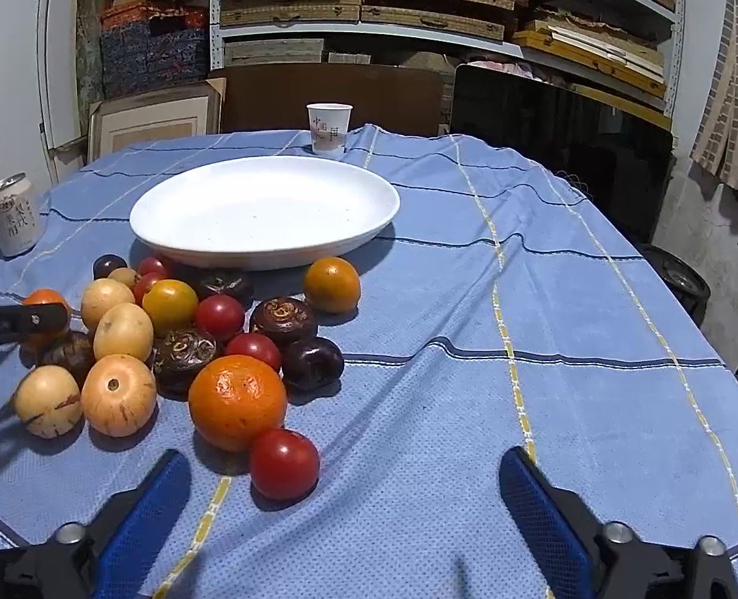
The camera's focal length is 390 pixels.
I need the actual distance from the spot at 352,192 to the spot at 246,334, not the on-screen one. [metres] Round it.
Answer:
About 0.26 metres apart.
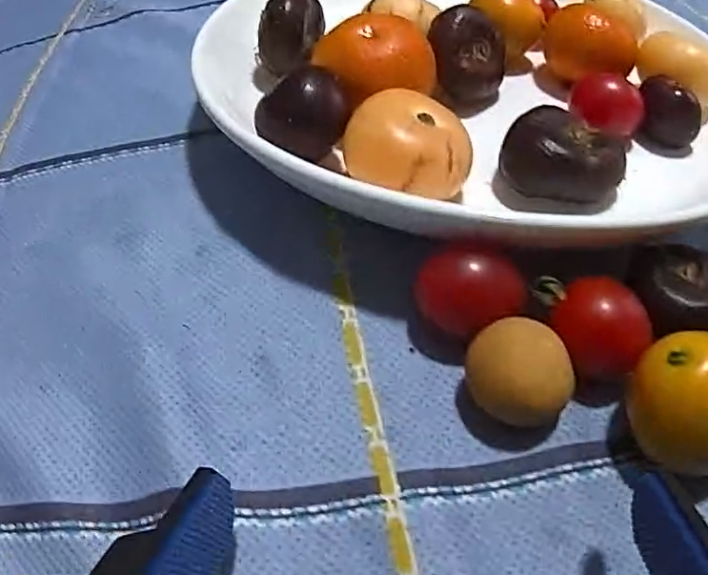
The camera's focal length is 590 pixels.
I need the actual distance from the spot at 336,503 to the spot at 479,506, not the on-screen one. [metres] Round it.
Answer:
About 0.04 metres apart.
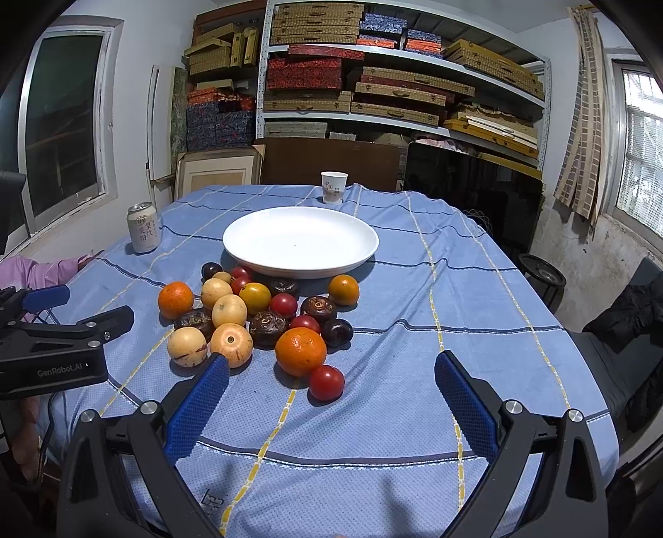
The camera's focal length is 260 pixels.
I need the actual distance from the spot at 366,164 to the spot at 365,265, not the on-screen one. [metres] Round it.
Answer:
About 1.20 metres apart.
